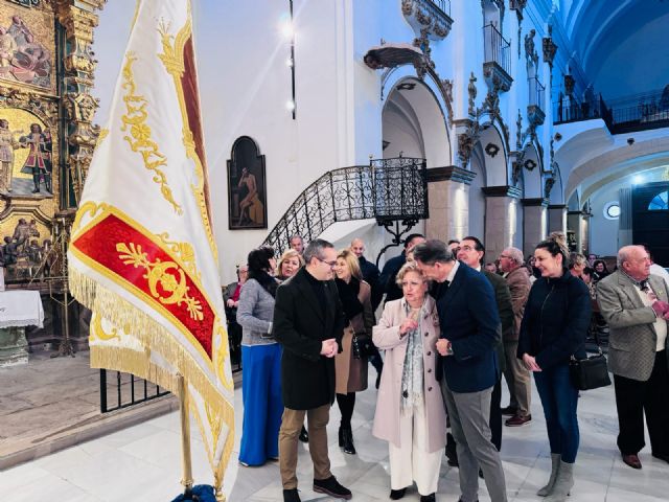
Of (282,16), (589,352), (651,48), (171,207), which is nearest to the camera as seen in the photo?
(171,207)

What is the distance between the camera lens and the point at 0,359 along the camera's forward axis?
686cm

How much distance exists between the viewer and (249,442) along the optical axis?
368cm

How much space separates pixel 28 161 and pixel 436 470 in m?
8.06

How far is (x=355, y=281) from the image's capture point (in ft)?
13.3

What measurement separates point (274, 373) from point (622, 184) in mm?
27825

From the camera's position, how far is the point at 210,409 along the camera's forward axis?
1.89m

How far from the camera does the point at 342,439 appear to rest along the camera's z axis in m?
3.97

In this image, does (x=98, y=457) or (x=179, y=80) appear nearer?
(x=179, y=80)

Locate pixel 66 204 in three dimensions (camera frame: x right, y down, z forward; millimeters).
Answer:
(-4719, -819, 8188)

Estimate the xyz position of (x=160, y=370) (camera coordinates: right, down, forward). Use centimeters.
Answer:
(-71, 49, 189)

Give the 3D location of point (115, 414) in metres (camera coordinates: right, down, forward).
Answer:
(-2.20, 1.64, 4.66)

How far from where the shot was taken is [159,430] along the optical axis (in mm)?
4430

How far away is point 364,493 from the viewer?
10.6ft

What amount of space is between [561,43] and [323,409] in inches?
921

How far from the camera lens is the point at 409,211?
802 cm

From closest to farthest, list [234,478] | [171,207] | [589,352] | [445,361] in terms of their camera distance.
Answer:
[171,207], [445,361], [234,478], [589,352]

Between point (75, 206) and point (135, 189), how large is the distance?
771cm

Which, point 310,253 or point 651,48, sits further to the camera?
point 651,48

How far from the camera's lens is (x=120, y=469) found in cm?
366

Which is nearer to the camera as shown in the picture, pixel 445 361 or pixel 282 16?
pixel 445 361

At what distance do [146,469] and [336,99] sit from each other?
22.7 ft

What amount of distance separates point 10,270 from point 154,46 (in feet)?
24.2
